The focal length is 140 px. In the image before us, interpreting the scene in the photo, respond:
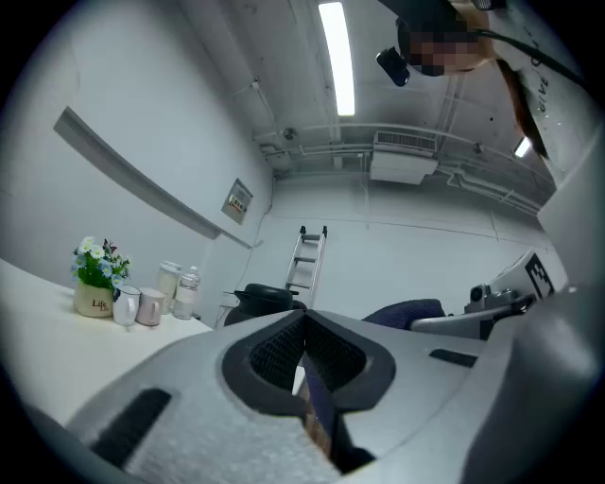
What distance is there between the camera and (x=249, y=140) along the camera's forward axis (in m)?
1.941

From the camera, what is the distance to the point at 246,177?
2054mm

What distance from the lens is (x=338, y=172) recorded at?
258.1 cm

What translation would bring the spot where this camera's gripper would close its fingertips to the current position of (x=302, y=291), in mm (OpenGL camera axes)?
(-6, -670, -1838)

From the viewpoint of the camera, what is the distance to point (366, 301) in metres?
1.757

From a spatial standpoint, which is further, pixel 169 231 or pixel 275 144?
pixel 275 144

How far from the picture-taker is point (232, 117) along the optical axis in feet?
4.920

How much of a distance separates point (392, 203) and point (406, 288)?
1.426m

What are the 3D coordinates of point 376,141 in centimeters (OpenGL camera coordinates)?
(104.7, 141.0, -165.3)

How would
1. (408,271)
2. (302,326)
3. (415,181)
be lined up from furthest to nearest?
(415,181), (408,271), (302,326)

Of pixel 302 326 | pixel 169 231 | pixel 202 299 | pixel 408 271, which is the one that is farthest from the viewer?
pixel 408 271

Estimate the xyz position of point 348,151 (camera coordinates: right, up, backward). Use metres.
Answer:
(0.772, 1.509, -2.135)

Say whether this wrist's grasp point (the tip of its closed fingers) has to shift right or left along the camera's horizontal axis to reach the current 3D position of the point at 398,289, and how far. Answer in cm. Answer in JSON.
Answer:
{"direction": "right", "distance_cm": 131.4}

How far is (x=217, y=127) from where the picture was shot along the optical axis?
53.16 inches

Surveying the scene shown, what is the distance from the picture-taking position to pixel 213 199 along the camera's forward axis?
5.059 ft

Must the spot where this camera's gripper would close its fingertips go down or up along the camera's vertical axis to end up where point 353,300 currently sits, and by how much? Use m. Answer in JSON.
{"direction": "down", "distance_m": 0.758}

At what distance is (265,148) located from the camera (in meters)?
2.245

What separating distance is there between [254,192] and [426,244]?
2.942 meters

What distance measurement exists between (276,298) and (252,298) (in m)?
0.039

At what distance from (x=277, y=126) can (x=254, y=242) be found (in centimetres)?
196.3

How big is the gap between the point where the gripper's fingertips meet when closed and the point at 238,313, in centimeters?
16.7

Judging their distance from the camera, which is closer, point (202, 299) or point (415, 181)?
point (202, 299)

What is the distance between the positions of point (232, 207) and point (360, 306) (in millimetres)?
2247

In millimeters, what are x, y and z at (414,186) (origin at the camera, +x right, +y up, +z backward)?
(2138, 1033, -2231)

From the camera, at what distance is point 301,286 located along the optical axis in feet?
6.084

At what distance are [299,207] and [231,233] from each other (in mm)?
1270
